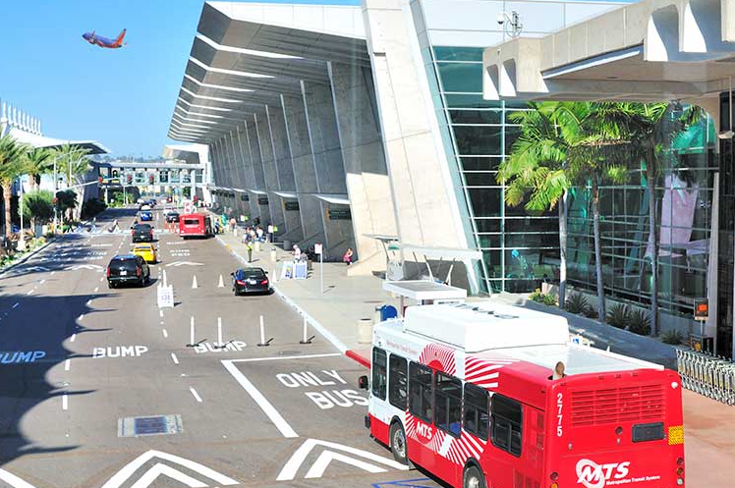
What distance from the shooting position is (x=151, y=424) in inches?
816

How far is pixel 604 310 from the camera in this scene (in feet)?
116

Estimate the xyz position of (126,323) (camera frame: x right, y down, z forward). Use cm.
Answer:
(-945, 312, 3837)

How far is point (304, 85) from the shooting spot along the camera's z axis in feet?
222

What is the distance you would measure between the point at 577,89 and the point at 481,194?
21028mm

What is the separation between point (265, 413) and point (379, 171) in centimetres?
3838

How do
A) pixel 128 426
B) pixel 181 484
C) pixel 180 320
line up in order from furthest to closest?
pixel 180 320 > pixel 128 426 > pixel 181 484

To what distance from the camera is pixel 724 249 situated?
2302 cm

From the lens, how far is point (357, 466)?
1713 cm

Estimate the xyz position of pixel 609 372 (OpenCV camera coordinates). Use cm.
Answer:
(320, 170, 1266)

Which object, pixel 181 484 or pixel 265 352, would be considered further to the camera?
pixel 265 352

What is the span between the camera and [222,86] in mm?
70980

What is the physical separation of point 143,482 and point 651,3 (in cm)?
1208

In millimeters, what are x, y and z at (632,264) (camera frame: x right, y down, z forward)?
(10014, 780, 36256)

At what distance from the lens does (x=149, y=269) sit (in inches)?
2399

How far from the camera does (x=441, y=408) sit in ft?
50.2

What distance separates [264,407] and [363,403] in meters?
2.32

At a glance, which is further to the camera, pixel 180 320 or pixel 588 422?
pixel 180 320

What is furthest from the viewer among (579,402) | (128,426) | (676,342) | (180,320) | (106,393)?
(180,320)

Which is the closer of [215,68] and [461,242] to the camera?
[461,242]

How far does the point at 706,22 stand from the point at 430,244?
2895cm

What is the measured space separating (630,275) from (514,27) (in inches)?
508

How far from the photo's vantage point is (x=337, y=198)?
2530 inches
